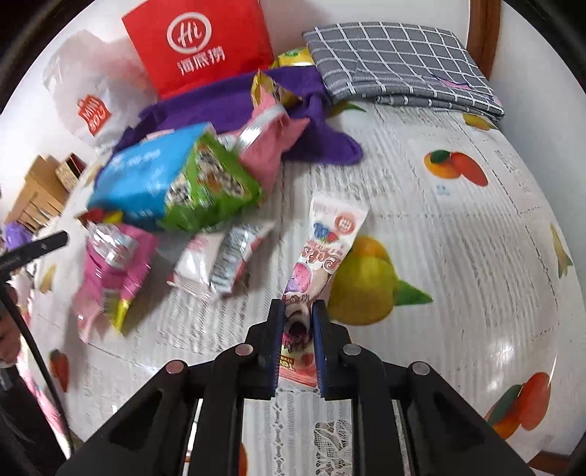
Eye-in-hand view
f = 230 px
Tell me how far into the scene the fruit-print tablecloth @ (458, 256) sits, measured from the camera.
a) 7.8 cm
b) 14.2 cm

b)

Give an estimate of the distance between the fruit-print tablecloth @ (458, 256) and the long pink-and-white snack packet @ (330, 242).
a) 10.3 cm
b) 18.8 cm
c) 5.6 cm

a)

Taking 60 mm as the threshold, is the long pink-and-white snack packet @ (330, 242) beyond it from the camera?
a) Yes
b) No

a)

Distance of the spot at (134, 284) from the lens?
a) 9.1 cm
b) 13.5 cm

b)

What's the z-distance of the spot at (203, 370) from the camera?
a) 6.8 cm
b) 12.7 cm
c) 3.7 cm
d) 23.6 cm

a)

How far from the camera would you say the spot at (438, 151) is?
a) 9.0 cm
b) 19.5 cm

b)

